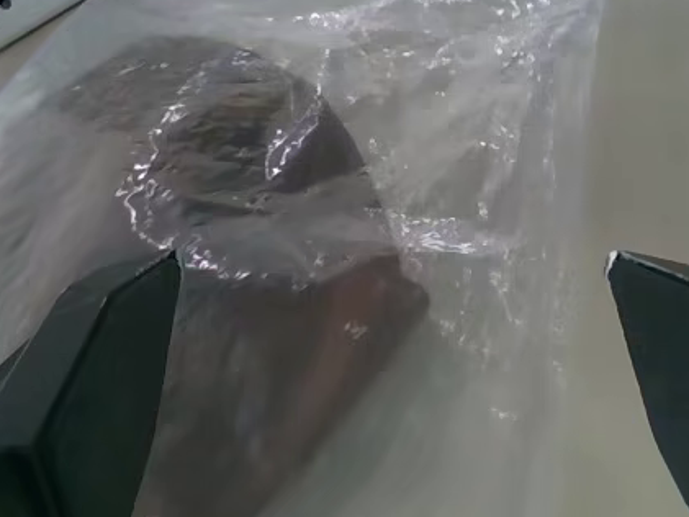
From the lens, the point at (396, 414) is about 0.133 meters away.
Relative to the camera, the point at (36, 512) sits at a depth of 0.062 meters.
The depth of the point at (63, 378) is 0.065 meters.
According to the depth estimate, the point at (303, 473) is 0.124 meters from the camera.
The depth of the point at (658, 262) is 0.094 meters.
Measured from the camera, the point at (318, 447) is 0.125 meters away.
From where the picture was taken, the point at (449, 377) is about 0.136 meters away.
